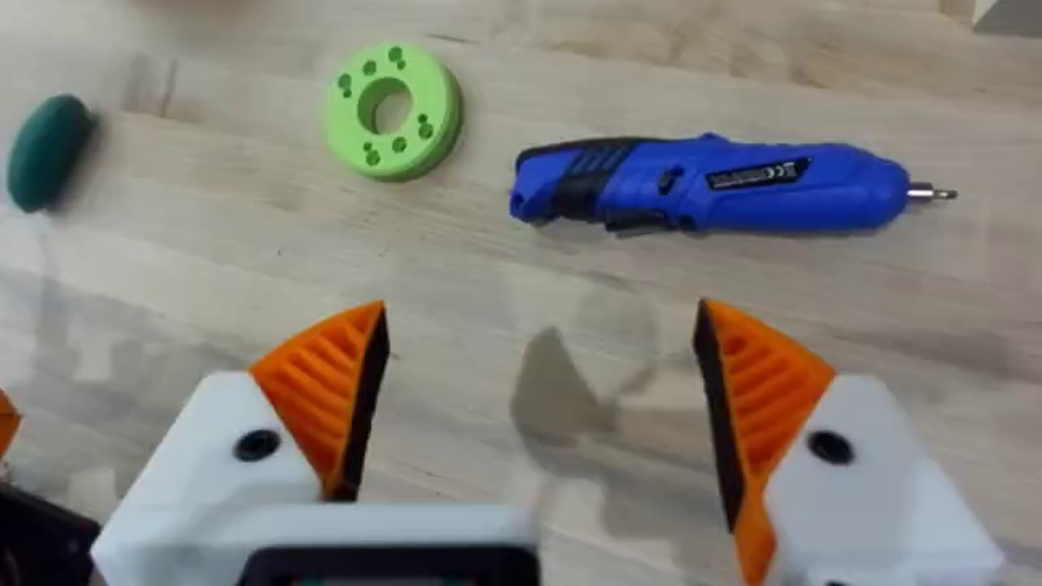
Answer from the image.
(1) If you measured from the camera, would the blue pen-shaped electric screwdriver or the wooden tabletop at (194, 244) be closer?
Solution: blue pen-shaped electric screwdriver
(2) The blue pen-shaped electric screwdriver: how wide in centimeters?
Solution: 4.6
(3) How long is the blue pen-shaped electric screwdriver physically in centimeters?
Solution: 21.7
